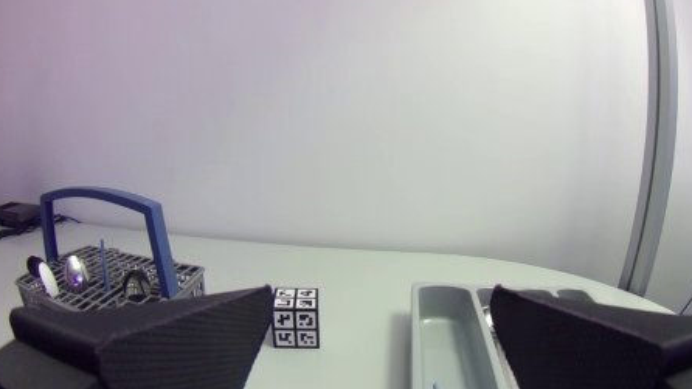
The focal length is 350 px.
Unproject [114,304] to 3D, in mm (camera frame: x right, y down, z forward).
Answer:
(-221, 99, 267)

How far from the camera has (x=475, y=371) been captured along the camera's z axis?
354mm

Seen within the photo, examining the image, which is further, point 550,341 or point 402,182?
point 402,182

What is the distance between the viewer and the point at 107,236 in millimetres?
795

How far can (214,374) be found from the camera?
0.224 feet

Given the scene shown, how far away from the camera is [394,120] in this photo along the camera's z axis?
29.96 inches

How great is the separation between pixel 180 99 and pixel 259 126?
0.231 metres

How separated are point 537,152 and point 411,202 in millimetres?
327

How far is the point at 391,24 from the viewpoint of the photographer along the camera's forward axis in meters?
0.719

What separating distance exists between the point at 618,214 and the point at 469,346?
0.679 meters

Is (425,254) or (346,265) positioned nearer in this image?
(346,265)

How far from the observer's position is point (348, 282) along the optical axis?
62.7cm

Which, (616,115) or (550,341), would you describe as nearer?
(550,341)

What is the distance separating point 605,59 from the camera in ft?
2.210

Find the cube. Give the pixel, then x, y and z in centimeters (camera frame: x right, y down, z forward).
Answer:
[297, 318], at (-6.2, 15.2, 41.4)

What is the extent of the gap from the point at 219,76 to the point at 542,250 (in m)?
0.903

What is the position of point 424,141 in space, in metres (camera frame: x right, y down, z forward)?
(0.172, -0.118, 0.763)

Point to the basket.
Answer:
(100, 279)

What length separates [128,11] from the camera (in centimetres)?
75.9

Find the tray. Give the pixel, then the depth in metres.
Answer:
(446, 330), 0.459 metres
